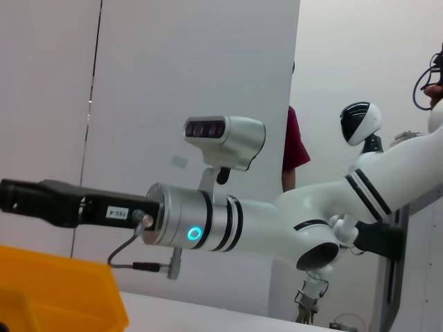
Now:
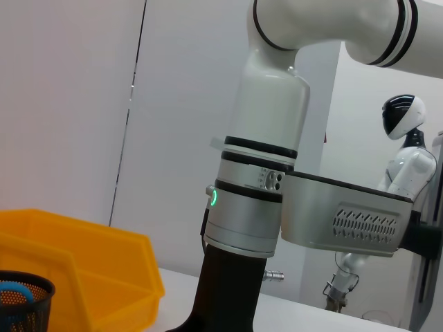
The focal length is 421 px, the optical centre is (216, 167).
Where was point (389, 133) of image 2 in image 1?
[348, 140]
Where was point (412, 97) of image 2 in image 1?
[368, 104]
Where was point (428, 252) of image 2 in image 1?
[392, 252]
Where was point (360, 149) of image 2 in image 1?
[322, 156]
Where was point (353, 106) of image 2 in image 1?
[313, 115]
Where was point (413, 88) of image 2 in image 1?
[368, 95]
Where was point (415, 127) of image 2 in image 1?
[372, 133]
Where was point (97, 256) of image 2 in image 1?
[57, 289]
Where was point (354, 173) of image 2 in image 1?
[317, 180]
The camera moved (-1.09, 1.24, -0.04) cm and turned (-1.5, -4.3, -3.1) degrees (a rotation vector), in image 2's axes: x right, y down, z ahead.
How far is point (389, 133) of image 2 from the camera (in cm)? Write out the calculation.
Same point in image 1: (348, 140)
Lens distortion: small
With the camera's turn undone = (348, 140) rotated by (1.5, 4.3, 3.1) degrees = (385, 136)
Disparity in x = 385 - 389 = -4 px, too small to triangulate
Estimated depth ≈ 201.5 cm
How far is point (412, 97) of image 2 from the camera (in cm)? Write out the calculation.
Same point in image 1: (368, 104)
Lens distortion: small
With the camera's turn undone = (368, 104) rotated by (1.5, 4.3, 3.1) degrees = (409, 100)
Disparity in x = 409 - 412 = -3 px, too small to triangulate
Estimated depth ≈ 195.7 cm
